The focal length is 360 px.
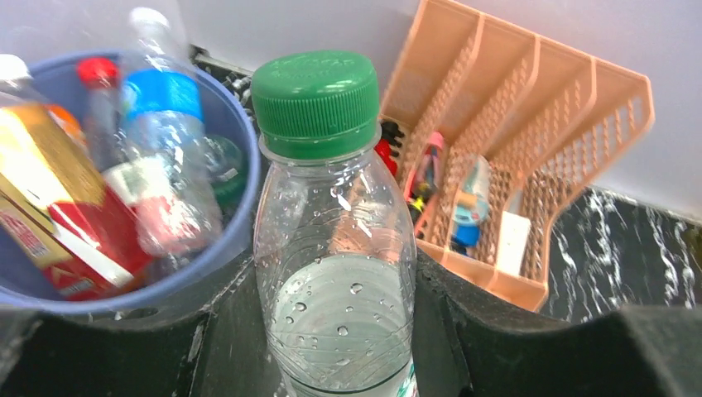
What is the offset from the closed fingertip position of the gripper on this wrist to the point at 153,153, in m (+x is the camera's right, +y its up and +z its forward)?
(-0.152, 0.058, 0.137)

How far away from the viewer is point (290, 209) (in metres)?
0.104

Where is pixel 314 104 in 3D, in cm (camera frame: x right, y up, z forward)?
(-0.7, 2.3, 8.6)

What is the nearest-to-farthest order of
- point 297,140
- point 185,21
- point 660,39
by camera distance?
1. point 297,140
2. point 660,39
3. point 185,21

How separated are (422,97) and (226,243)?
451 millimetres

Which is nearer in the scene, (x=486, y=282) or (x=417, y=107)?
(x=486, y=282)

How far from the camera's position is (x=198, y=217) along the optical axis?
0.288 metres

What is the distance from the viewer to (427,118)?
592mm

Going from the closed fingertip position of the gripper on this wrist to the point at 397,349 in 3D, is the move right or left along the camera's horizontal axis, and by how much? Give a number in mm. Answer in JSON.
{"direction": "right", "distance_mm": 19}

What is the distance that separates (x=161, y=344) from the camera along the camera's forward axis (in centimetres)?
5.6

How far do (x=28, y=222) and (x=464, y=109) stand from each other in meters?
0.584

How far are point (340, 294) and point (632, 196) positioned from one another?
87.0 cm

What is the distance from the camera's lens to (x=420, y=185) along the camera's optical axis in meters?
0.615

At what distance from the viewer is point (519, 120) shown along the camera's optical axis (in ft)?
1.939

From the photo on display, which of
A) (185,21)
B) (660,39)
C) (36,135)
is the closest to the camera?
(36,135)

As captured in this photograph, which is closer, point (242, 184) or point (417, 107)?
point (242, 184)

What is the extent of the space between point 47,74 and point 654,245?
98.0 centimetres

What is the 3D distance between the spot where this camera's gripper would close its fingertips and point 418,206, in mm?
484

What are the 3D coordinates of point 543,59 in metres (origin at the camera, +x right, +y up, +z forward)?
(0.268, 0.193, 0.478)

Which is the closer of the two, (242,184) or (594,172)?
(242,184)

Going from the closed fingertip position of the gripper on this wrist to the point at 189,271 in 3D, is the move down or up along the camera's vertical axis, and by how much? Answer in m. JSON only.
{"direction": "down", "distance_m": 0.034}

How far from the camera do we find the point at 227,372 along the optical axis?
0.085m

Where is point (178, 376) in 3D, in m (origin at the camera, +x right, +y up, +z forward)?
(-0.029, -0.030, 0.061)

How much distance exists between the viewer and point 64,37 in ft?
1.393

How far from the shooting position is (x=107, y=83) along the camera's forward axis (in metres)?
0.322

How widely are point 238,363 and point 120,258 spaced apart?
239mm

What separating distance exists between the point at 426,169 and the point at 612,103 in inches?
11.01
